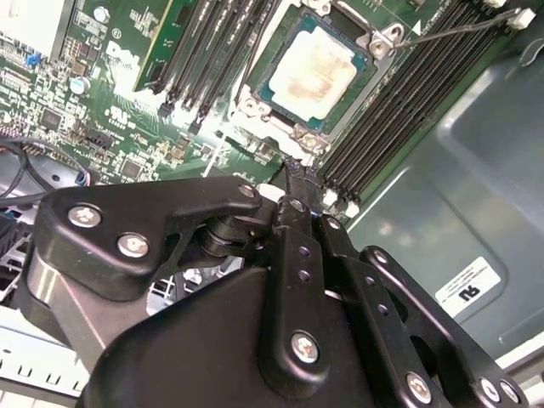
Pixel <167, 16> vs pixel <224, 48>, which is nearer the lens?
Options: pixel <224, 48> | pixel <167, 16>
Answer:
pixel <167, 16>
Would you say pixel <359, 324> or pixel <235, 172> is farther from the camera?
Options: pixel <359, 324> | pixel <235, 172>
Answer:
pixel <235, 172>
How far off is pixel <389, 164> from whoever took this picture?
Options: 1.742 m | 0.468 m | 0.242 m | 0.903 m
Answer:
0.242 m
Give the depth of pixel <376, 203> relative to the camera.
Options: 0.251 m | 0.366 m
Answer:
0.251 m
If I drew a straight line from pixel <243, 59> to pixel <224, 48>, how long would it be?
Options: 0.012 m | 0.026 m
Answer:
0.012 m
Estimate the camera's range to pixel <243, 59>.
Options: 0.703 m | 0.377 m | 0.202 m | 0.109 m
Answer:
0.202 m
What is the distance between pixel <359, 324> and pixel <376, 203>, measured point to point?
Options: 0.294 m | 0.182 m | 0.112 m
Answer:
0.182 m
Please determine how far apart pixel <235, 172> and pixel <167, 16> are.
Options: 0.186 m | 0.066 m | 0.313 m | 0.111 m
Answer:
0.111 m
